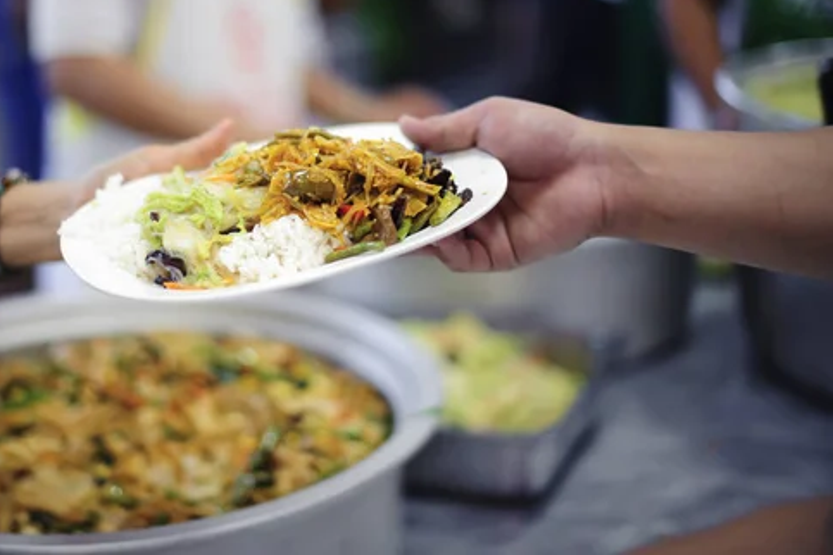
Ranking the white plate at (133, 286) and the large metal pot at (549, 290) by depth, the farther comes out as the large metal pot.
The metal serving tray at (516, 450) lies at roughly 1.1 metres from the camera.
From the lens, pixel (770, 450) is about 1.2 metres away.
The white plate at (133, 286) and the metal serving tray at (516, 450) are 0.4 metres apart.
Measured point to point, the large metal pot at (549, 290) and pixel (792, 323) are 0.2 metres apart.
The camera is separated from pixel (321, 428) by 1.1 metres.
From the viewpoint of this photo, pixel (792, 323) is 1.3 metres away.
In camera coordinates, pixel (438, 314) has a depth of 1.4 metres.
